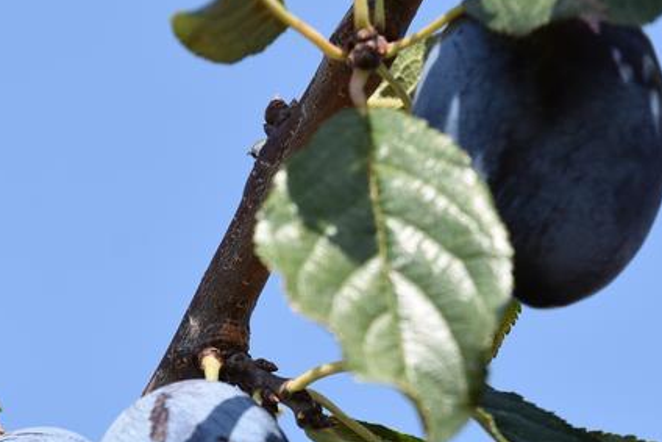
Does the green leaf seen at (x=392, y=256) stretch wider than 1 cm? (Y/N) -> Y
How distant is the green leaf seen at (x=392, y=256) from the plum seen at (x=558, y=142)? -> roughly 3.9 cm
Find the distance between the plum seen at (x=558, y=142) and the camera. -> roughly 39.3 cm
